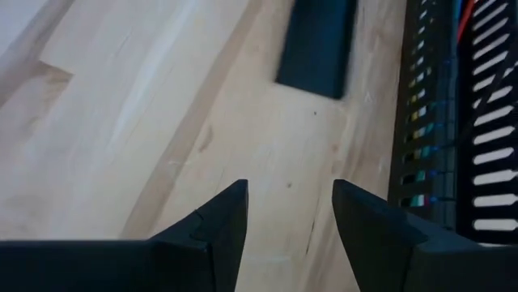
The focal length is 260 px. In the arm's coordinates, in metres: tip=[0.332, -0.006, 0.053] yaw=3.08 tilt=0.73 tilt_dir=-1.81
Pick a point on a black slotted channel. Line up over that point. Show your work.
Black slotted channel: pixel (486, 150)
Spot straight below the gripper: (265, 210)
Offset right in the picture ≈ 0.141 m
Offset up in the picture ≈ 0.036 m
Picture right, in the arm's axes = (cos(yaw), sin(yaw)) = (cos(3.08), sin(3.08)) = (-0.998, 0.062)
Picture up, in the arm's axes = (-sin(yaw), cos(yaw)) = (-0.062, -0.998)
Move = offset right · picture right + offset up · picture up = 0.141 · (-0.998, 0.062) + 0.036 · (-0.062, -0.998) = (-0.143, -0.027) m
Target = tip + move = (0.332, -0.006) + (-0.143, -0.027) = (0.189, -0.033) m
Length of the move = √((-0.143)² + (-0.027)²) = 0.146 m
Lined up before moving (within 0.02 m)? 0.146 ≥ 0.02, so no
